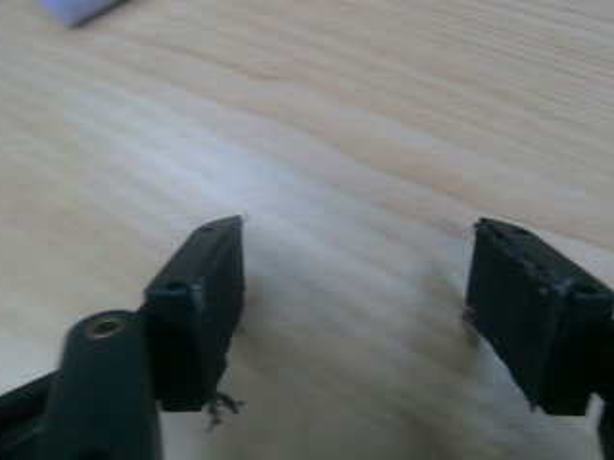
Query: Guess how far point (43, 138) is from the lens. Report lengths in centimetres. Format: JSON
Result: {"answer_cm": 13.3}
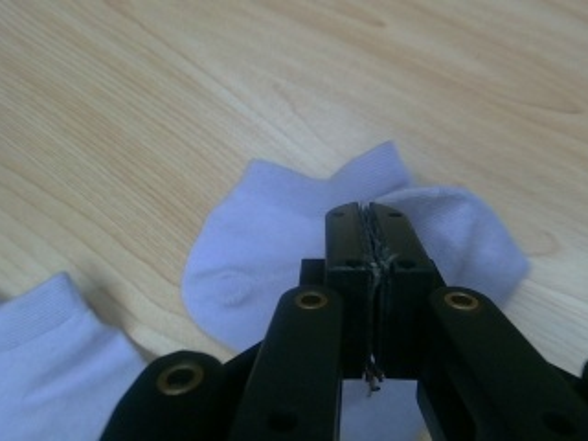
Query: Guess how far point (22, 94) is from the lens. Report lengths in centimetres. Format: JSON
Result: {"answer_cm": 20.6}
